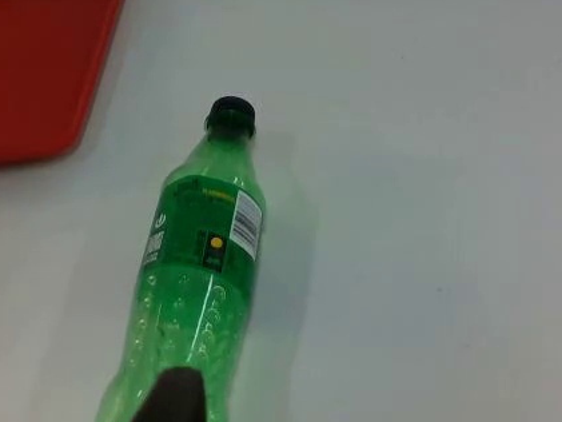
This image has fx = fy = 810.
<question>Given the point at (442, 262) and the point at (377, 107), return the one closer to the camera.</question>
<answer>the point at (442, 262)</answer>
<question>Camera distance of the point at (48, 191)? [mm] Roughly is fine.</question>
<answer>approx. 513 mm</answer>
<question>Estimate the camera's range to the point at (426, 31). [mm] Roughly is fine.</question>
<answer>approx. 608 mm</answer>
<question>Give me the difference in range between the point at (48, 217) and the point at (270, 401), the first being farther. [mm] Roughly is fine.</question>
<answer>approx. 78 mm</answer>
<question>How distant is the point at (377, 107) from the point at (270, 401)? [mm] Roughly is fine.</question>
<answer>approx. 228 mm</answer>
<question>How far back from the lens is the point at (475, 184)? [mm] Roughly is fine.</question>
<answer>approx. 512 mm</answer>
